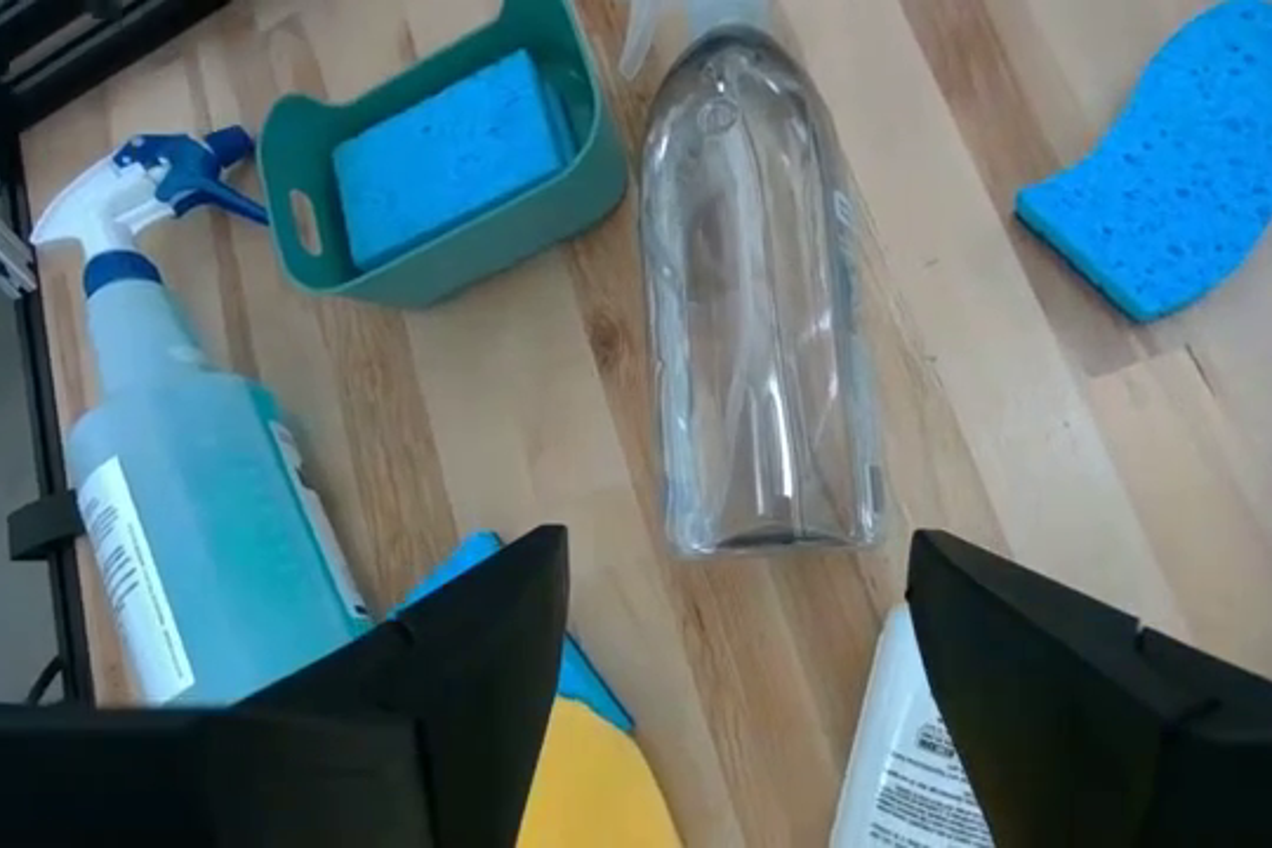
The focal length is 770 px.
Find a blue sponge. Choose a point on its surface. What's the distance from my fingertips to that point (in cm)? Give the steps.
Where the fingertips would meet: at (743, 558), depth ≈ 10.9 cm
Blue sponge: at (1259, 93), depth ≈ 26.1 cm
Ahead = object depth − fingertip depth = 26.1 − 10.9 = 15.2 cm
Right of the fingertips ≈ 19.3 cm
Down from the fingertips ≈ -13.4 cm
Distance = √(ahead² + right² + down²) = √(15.2² + 19.3² + (-13.4)²) = 28.0 cm
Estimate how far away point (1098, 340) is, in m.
0.282
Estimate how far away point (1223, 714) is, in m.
0.057
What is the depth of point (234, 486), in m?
0.314
